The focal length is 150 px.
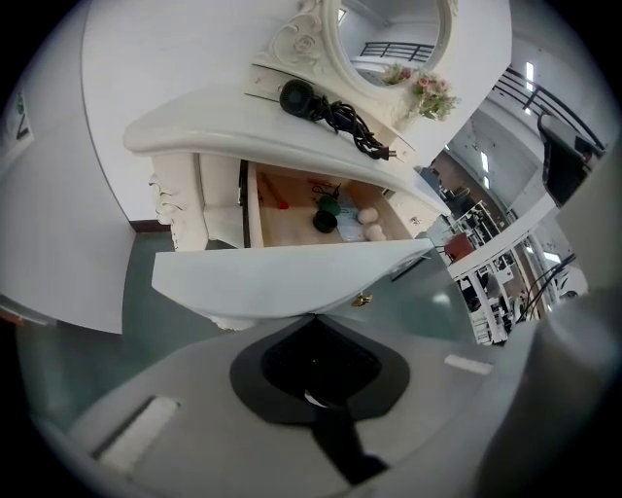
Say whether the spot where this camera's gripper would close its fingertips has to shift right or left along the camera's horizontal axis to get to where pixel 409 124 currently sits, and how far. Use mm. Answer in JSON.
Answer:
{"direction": "right", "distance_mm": 400}

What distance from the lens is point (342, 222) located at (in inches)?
13.20

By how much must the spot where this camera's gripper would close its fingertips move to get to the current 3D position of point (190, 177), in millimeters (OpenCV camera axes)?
(-174, -148, 46)

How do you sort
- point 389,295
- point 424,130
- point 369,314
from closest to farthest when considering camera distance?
point 424,130
point 369,314
point 389,295

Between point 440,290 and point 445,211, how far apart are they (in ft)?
6.22

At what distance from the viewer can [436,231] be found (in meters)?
2.85

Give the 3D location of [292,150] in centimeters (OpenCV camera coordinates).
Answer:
(-2.3, -10.7, 14.6)

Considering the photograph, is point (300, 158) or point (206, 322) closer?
point (300, 158)

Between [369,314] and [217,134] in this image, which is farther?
[369,314]

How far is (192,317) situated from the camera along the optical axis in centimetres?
57.1

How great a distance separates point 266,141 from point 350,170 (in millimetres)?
125

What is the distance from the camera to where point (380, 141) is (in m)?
0.52

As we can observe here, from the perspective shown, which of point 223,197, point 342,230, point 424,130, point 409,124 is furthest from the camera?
point 424,130

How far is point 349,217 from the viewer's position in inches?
13.93

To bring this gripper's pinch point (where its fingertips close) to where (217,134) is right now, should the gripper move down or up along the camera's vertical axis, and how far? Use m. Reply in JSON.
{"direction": "up", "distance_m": 0.165}

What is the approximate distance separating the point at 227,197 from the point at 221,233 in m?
0.08

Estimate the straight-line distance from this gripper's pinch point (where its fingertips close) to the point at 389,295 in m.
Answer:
1.32

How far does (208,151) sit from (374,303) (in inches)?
49.38

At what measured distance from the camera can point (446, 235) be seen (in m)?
2.80

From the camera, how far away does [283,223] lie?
0.882 feet

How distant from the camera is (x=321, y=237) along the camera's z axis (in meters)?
0.29

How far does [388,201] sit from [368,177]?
5.39 inches

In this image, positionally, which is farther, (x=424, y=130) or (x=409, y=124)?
(x=424, y=130)

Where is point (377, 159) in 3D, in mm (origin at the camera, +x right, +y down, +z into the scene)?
(130, -174, 254)

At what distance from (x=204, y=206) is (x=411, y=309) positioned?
1.68 metres

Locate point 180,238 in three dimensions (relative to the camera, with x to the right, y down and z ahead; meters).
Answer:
(-0.260, -0.015, 0.232)

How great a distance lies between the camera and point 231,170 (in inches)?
7.50
